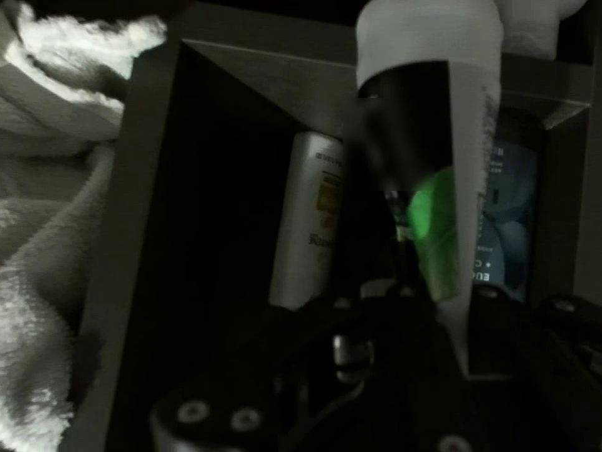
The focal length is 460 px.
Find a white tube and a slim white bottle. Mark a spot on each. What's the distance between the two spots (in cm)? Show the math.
White tube: pixel (443, 201), depth ≈ 12.0 cm
Slim white bottle: pixel (308, 220), depth ≈ 29.3 cm
Difference across the image ≈ 4.7 cm
Depth difference = 29.3 − 12.0 = 17.3 cm
Total distance = √(difference across the image² + depth difference²) = √(4.7² + 17.3²) = 17.9 cm
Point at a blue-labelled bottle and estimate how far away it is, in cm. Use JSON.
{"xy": [511, 208], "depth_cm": 21.6}
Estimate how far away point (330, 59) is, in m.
0.20
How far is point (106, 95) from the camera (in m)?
0.23
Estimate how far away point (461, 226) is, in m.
0.12
